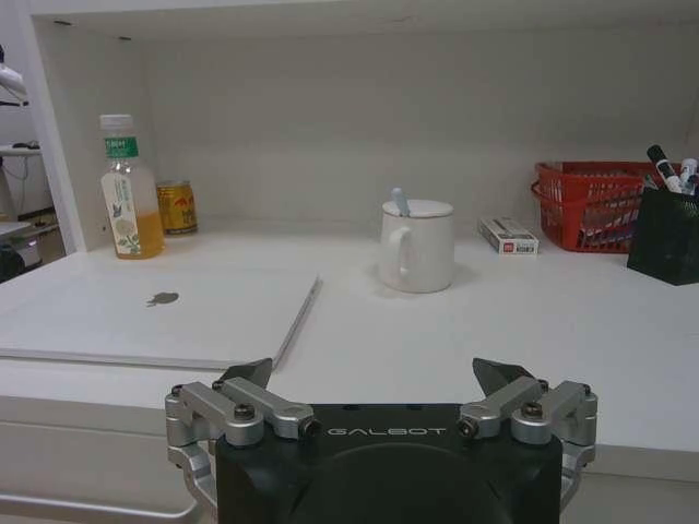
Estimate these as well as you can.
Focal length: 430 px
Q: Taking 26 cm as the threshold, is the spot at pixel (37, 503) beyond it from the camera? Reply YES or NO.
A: YES
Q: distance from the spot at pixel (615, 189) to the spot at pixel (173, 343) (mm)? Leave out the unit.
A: 582
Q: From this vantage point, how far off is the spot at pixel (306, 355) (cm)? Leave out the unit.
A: 38.1
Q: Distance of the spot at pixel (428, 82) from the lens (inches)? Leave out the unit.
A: 28.8
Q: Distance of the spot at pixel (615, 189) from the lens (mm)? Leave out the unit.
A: 582
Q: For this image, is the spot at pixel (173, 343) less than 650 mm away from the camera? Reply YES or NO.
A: YES
